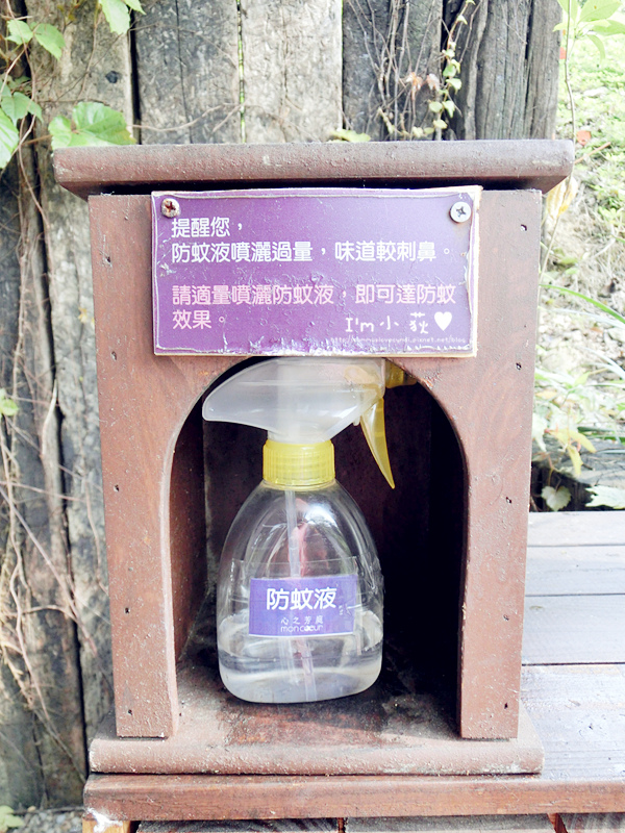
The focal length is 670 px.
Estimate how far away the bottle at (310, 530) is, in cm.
36.8
